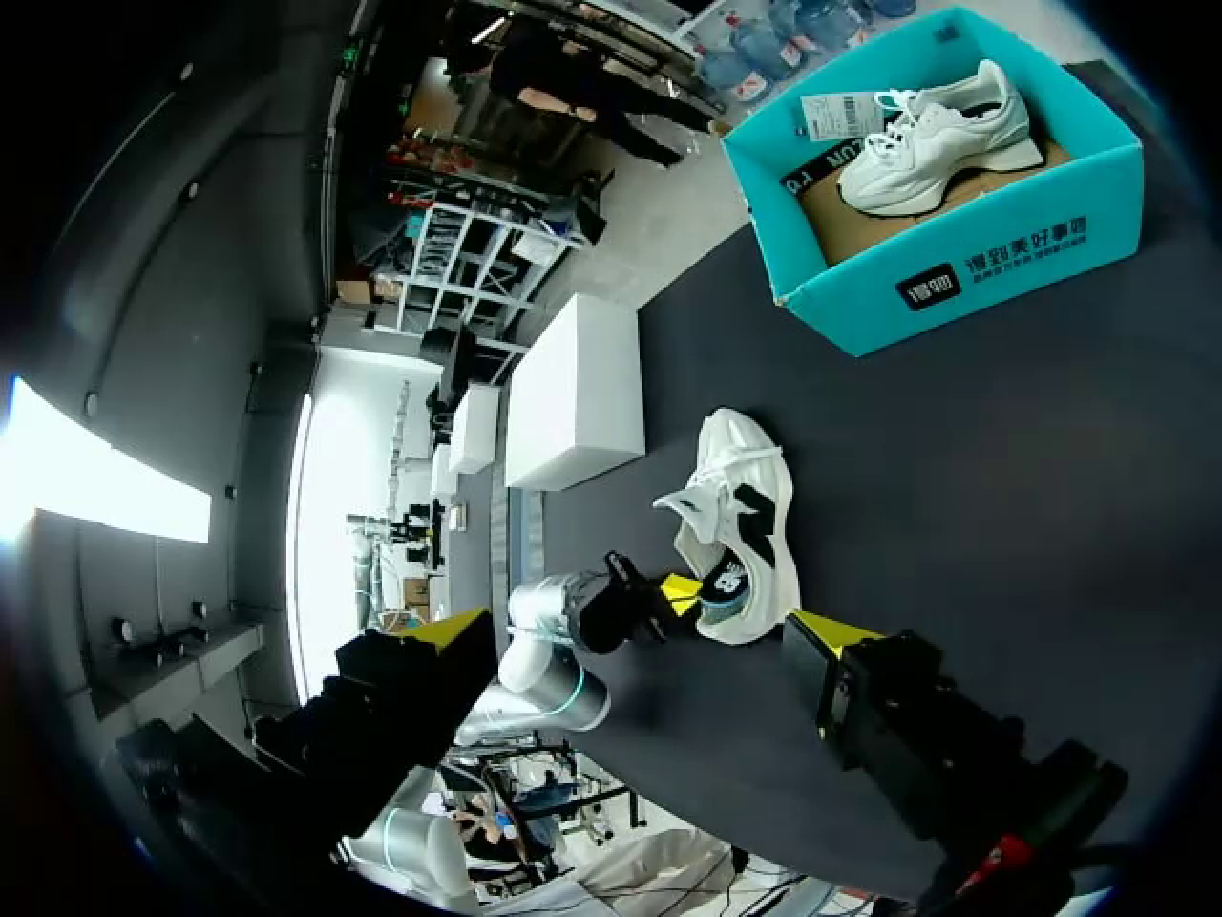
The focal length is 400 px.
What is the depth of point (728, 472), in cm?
43.9
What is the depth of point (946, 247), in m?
0.20
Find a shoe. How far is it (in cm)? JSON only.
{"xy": [732, 507], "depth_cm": 42.7}
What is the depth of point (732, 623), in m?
0.40
